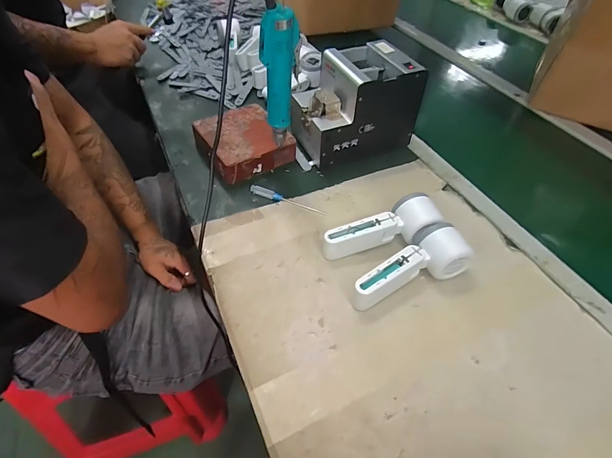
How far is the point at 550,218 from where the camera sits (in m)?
0.898

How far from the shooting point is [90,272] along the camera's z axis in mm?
381

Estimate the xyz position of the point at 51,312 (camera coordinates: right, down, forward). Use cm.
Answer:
(-25.6, 8.4, 36.7)

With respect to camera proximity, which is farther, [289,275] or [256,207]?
[256,207]

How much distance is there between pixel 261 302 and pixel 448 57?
910 mm

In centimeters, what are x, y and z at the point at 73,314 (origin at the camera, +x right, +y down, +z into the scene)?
(-24.7, 9.1, 38.8)

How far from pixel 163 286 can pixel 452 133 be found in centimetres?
88.4

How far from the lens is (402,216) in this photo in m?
0.500

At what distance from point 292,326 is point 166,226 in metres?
0.436

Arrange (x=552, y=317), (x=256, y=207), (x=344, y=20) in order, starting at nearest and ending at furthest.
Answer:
(x=552, y=317)
(x=256, y=207)
(x=344, y=20)

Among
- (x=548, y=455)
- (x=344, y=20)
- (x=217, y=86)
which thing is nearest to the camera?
(x=548, y=455)

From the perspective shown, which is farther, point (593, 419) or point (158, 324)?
point (158, 324)

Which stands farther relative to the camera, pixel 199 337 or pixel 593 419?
pixel 199 337

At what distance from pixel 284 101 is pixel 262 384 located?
0.366 meters

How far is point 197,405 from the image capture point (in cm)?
97.2

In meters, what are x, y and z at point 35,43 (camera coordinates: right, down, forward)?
(-0.497, -0.342, 0.671)

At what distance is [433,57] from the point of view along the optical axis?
1031 millimetres

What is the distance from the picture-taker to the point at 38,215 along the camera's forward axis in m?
0.327

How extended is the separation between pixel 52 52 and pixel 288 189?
0.549m

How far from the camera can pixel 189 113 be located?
72.5 centimetres

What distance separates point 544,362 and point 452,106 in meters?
0.817

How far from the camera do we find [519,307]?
1.468ft

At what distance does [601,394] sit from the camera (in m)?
0.381
